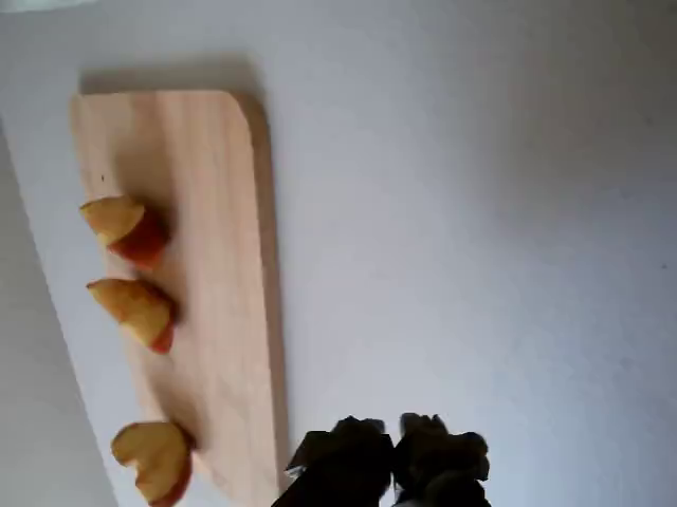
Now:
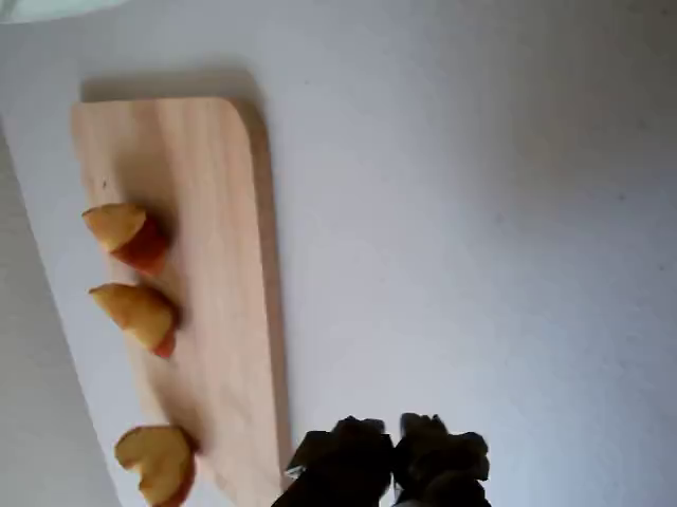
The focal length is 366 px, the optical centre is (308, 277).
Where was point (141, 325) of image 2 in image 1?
[138, 320]
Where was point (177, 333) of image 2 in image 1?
[174, 328]
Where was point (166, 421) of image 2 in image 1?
[163, 418]
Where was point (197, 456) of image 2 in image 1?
[194, 454]
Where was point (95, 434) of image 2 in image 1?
[92, 431]
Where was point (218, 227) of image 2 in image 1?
[217, 222]
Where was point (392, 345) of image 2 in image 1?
[393, 342]
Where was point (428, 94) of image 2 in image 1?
[433, 86]
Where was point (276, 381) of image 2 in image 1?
[275, 378]
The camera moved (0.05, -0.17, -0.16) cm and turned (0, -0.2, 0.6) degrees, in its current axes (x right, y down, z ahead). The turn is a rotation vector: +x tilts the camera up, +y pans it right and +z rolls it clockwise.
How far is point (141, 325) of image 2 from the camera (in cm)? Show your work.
Match in image 1: (138, 320)
Lens distortion: small
Without the rotation = (138, 320) rotated by (0, 0.2, -0.6) degrees = (140, 322)
Shift in y = 322 - 325 = -3 px, too small to triangulate
Depth ≈ 18.7 cm
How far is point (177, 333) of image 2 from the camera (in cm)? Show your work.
Match in image 1: (174, 328)
Lens distortion: small
Without the rotation = (174, 328) rotated by (0, 0.2, -0.6) degrees = (176, 329)
Shift in y = 329 - 333 = -4 px, too small to triangulate
Depth ≈ 20.7 cm
